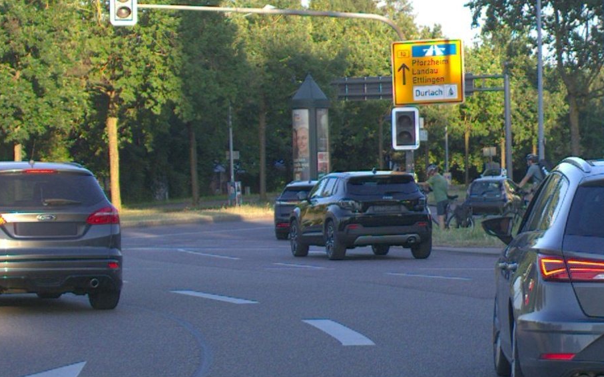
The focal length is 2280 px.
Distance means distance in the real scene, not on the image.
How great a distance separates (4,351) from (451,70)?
36.1 meters

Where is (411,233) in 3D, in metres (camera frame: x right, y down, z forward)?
(1.86, 0.75, 38.45)

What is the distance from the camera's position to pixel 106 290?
2225cm

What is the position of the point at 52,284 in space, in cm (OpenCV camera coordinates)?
(-232, 89, 2148)

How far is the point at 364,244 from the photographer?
126ft

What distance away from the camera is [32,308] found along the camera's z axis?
22.6 metres

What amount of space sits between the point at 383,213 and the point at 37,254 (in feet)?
56.6

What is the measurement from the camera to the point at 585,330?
11.1 m

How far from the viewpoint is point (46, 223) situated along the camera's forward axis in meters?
21.5

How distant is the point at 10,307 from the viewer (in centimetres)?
2282

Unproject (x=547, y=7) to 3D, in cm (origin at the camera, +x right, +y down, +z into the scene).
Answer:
(826, -608, 7665)

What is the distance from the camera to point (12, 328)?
19.6 metres

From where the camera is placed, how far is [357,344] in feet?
58.3

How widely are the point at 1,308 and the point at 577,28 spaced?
5633cm

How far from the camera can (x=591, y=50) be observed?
77862mm
